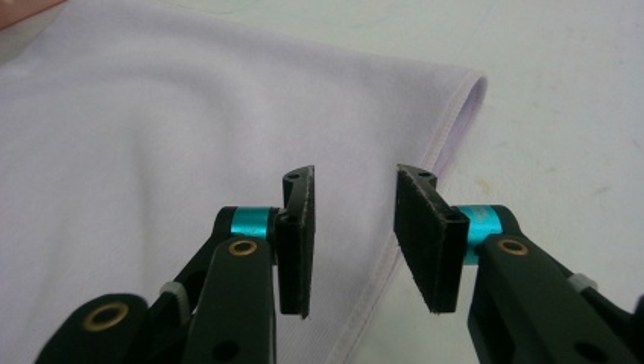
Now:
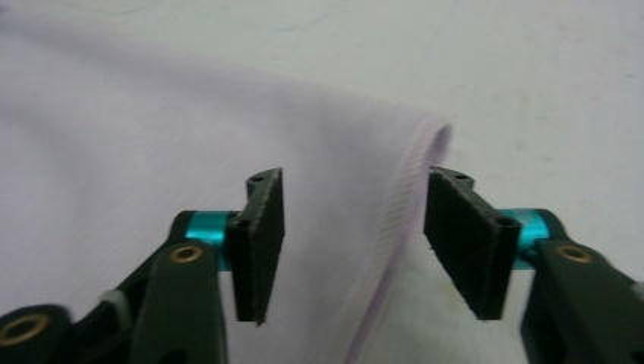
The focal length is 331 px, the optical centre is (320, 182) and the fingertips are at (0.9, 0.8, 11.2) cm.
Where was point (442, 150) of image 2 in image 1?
[479, 101]
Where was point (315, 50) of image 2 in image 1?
[379, 40]
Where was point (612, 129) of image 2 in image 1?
[605, 96]
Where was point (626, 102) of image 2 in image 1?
[617, 79]
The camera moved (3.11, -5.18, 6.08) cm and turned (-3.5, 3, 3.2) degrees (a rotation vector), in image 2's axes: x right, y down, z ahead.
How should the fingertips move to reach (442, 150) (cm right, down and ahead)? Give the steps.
In image 1: (479, 101)
Lens distortion: small
Corrected for the turn = (479, 101) rotated by (3.5, -3, -3.2) degrees = (455, 73)
Shift in y = 73 - 150 = -77 px
Pixels from centre = 73 - 182 = -109 px
Depth = (focal length * move down - pixels from centre * move ahead) / shift = (331 * (-5.18) - (-109) * 6.08) / (-77) = (-1714.58 - (-662.72)) / (-77) = -1051.86 / (-77) = 13.7 cm
Right of the camera = (x - centre x) * depth / focal length = (442 - 320) * 13.7 / 331 = 5.0 cm
Down from the camera = (y - centre y) * depth / focal length = (150 - 182) * 13.7 / 331 = -1.3 cm
From the fingertips = (right, down, depth) - fingertips = (5.0, -1.3, 13.7) - (0.9, 0.8, 11.2) = (4.1, -2.1, 2.5) cm
If I closed now, would that point be between the fingertips? no
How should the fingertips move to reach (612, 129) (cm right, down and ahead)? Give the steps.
In image 1: (605, 96)
Lens distortion: small
Corrected for the turn = (605, 96) rotated by (3.5, -3, -3.2) degrees = (575, 63)
Shift in y = 63 - 129 = -66 px
Pixels from centre = 63 - 182 = -119 px
Depth = (focal length * move down - pixels from centre * move ahead) / shift = (331 * (-5.18) - (-119) * 6.08) / (-66) = (-1714.58 - (-723.52)) / (-66) = -991.06 / (-66) = 15.0 cm
Right of the camera: about 13.4 cm
Down from the camera: about -2.4 cm
From the fingertips = (right, down, depth) - fingertips = (13.4, -2.4, 15.0) - (0.9, 0.8, 11.2) = (12.5, -3.2, 3.8) cm
If I closed now, would that point be between the fingertips? no
